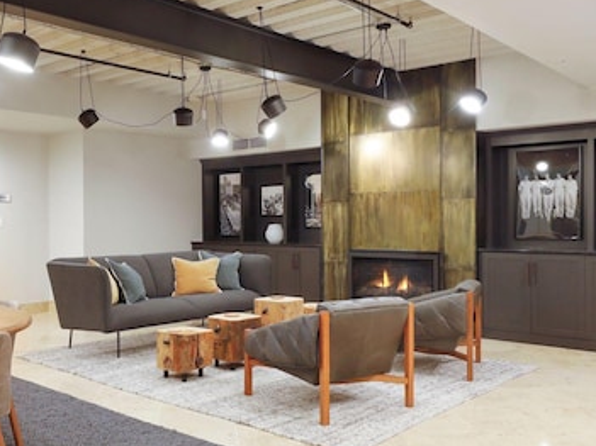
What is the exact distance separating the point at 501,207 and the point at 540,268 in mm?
959

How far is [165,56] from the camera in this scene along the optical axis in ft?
22.3

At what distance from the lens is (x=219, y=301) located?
6.66 metres

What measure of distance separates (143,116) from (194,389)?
185 inches

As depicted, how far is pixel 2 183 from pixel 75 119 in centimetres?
153

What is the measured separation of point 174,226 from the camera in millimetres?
9598

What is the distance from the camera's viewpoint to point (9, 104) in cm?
685

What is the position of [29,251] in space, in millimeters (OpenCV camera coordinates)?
(-3583, 386, 8569)

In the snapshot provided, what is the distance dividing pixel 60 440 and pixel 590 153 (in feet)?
18.6

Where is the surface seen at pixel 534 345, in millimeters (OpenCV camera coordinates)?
(2275, 1199, 6949)

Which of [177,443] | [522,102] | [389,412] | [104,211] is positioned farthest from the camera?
[104,211]

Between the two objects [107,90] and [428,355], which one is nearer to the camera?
[428,355]

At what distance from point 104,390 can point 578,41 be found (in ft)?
13.7

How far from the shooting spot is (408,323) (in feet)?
14.8

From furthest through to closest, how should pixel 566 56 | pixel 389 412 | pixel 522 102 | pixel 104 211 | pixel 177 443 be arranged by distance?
1. pixel 104 211
2. pixel 522 102
3. pixel 566 56
4. pixel 389 412
5. pixel 177 443

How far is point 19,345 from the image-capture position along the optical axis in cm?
631

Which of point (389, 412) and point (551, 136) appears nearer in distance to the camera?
point (389, 412)

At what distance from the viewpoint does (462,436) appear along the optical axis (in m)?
4.00

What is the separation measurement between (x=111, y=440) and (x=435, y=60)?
17.4ft

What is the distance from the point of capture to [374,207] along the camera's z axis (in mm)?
8009

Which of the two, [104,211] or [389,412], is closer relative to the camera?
[389,412]

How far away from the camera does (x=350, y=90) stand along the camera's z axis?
21.5 ft

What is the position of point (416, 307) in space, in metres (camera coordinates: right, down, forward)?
(0.88, 0.65, 5.26)
